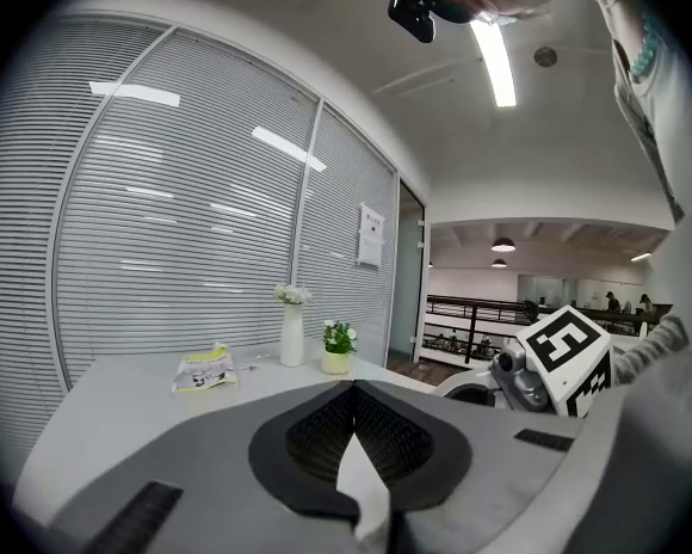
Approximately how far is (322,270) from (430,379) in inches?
76.40

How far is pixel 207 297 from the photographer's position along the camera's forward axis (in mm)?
671

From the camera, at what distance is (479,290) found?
12.217 ft

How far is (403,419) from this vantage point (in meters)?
0.06

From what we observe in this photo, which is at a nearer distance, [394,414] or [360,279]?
[394,414]

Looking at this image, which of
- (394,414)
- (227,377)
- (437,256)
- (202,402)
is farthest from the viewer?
(437,256)

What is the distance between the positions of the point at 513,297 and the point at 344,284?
170.87 inches

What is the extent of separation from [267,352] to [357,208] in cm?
119.7

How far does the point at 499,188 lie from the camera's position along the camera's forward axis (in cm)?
192.7

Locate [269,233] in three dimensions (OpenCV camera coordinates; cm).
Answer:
(-39.8, -22.8, 88.3)

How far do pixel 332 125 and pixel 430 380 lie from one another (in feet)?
9.17

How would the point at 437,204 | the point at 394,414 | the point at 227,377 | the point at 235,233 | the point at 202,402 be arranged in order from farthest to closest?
the point at 437,204
the point at 235,233
the point at 227,377
the point at 202,402
the point at 394,414

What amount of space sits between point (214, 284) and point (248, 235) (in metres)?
0.28

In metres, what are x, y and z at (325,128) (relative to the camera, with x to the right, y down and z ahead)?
(-0.161, -1.095, 1.113)

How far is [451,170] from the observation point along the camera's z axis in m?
2.43

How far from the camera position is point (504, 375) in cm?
11.2

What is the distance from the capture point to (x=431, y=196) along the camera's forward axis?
8.703ft

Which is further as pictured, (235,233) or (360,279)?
(360,279)

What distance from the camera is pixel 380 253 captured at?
1.62 metres

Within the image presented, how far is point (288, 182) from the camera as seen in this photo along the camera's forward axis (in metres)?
0.95

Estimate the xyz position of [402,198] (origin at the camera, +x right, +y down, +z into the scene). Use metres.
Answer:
(0.801, -1.129, 2.393)

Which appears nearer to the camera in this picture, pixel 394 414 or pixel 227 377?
pixel 394 414

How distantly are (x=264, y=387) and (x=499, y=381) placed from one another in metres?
0.57
